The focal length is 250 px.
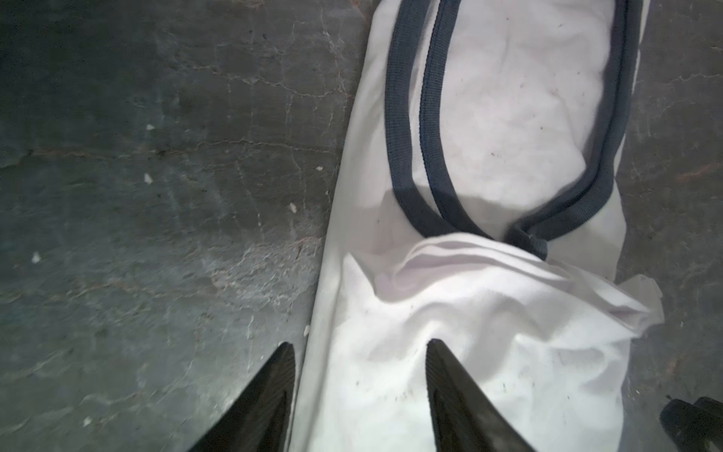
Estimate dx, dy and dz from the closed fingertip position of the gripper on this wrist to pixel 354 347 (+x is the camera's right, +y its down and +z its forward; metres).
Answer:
(-0.002, 0.017, 0.047)

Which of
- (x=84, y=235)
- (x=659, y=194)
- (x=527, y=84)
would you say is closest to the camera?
(x=84, y=235)

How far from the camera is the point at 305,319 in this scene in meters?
0.152

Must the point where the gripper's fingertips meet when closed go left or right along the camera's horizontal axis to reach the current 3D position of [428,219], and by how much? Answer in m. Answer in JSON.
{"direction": "right", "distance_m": 0.045}

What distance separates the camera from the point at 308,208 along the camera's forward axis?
0.495 ft

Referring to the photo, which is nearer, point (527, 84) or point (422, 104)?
point (422, 104)

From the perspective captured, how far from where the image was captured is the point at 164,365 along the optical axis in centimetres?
13.4

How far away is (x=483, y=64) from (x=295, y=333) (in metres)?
0.206

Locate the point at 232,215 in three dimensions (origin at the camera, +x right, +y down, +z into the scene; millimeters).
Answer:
(-71, -1, 141)

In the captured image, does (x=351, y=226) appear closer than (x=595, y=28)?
Yes

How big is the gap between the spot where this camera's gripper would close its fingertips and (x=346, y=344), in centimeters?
4.9

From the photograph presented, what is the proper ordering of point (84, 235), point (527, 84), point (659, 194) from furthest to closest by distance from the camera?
point (659, 194)
point (527, 84)
point (84, 235)

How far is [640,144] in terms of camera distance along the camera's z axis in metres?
0.220

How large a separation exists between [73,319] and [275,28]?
17.6 cm

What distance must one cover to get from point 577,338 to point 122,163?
270 mm

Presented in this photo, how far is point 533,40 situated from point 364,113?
14.2 centimetres

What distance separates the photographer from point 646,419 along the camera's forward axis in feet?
0.765

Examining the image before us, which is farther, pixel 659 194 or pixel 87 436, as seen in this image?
pixel 659 194

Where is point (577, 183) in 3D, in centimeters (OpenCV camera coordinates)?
(16.9, -2.5, 19.7)

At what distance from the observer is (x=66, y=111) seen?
4.78 inches

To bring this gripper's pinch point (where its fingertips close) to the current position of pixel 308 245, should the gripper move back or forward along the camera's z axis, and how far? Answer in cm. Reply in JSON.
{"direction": "forward", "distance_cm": 5.7}

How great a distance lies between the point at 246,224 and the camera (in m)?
0.143

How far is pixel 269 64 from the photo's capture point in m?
0.143

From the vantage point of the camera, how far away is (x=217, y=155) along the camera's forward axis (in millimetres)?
138

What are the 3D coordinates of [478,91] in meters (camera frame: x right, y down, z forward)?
(0.082, -0.081, 0.174)

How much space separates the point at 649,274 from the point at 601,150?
125 mm

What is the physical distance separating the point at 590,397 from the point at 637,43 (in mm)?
252
